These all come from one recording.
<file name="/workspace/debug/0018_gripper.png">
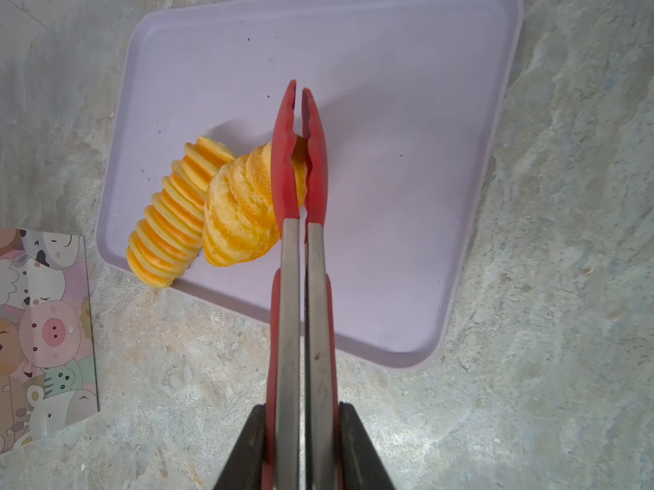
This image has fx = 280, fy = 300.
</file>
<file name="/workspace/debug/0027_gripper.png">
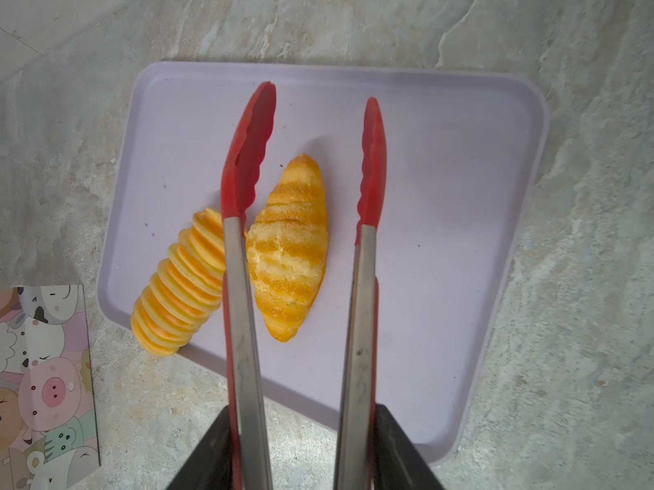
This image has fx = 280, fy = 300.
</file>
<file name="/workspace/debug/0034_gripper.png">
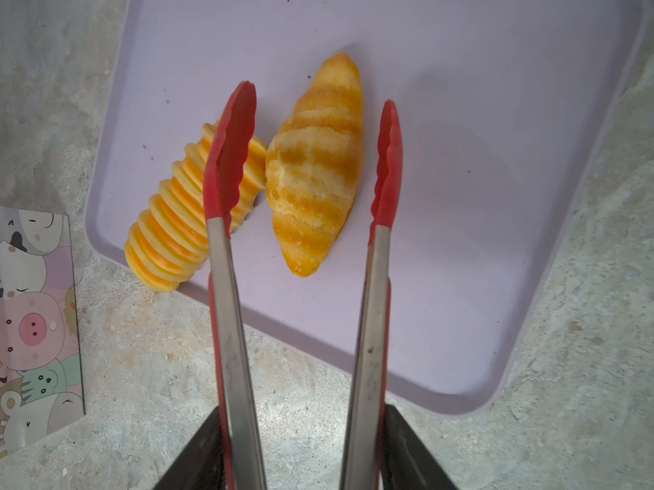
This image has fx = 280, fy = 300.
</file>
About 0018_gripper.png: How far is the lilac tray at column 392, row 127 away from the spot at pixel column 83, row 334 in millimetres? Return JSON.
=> {"estimate_mm": 398}
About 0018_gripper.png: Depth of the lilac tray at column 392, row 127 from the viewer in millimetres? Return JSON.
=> {"estimate_mm": 230}
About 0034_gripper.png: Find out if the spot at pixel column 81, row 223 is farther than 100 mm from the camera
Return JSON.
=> {"estimate": true}
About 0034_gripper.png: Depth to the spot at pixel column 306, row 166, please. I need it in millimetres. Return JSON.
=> {"estimate_mm": 171}
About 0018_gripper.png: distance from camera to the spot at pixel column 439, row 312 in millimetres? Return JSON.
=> {"estimate_mm": 206}
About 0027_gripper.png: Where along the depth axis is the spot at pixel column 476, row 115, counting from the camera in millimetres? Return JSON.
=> {"estimate_mm": 219}
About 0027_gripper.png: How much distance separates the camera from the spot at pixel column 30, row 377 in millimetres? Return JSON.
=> {"estimate_mm": 248}
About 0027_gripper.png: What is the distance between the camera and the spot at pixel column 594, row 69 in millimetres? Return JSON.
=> {"estimate_mm": 207}
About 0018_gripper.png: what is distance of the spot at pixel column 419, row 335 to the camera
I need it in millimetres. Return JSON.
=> {"estimate_mm": 209}
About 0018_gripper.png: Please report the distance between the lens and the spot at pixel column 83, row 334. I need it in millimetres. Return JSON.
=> {"estimate_mm": 301}
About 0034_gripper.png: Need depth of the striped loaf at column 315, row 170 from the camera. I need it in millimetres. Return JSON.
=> {"estimate_mm": 171}
